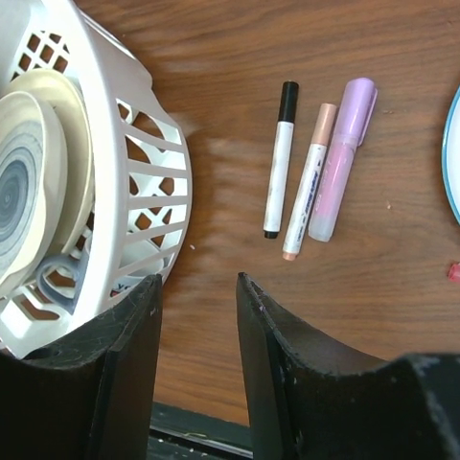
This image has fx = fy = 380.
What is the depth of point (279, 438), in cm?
7.2
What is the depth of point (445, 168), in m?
0.24
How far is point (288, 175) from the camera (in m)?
0.30
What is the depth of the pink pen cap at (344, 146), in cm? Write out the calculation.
Physical size ≈ 11.6 cm
Opposite edges: (318, 238), (365, 78)
Size in the image = √((365 − 318)² + (238 − 78)²) = 167 px
Depth = focal length × physical size ÷ size in the image = 380 × 11.6 ÷ 167 = 26.4 cm
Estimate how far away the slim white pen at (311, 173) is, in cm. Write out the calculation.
Physical size ≈ 12.1 cm
Opposite edges: (288, 260), (330, 105)
Size in the image = √((330 − 288)² + (260 − 105)²) = 161 px
Depth = focal length × physical size ÷ size in the image = 380 × 12.1 ÷ 161 = 28.6 cm
